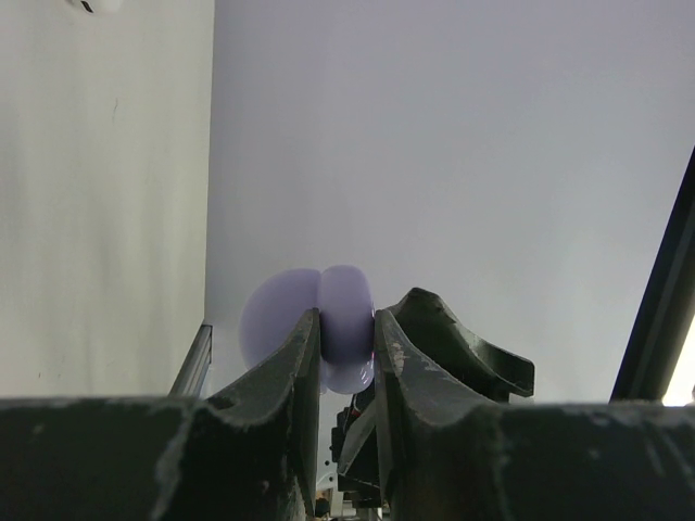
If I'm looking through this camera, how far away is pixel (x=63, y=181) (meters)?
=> ~0.217 m
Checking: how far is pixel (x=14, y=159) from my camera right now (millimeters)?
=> ~175 mm
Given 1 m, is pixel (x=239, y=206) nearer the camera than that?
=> Yes
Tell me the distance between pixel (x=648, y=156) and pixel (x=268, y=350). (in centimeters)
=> ~91.3 cm
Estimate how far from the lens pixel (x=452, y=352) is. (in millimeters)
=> ~217 mm
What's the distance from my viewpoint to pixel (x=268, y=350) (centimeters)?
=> ~15.7 cm
